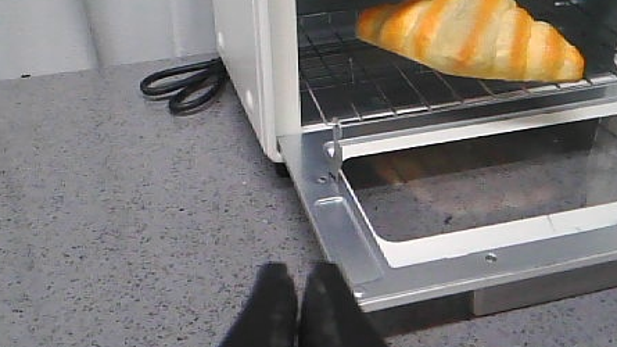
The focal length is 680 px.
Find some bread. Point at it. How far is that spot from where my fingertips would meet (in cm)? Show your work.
Where the fingertips would meet: at (296, 312), depth: about 11.6 cm
Bread: at (462, 34), depth: about 43.9 cm
Ahead = object depth - fingertip depth = 43.9 - 11.6 = 32.3 cm
Right of the fingertips: about 10.5 cm
Down from the fingertips: about -8.7 cm
Straight-line distance = sqrt(ahead^2 + right^2 + down^2) = sqrt(32.3^2 + 10.5^2 + (-8.7)^2) = 35.1 cm
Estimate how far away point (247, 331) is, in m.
0.09
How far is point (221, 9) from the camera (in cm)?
56.5
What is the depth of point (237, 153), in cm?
53.1
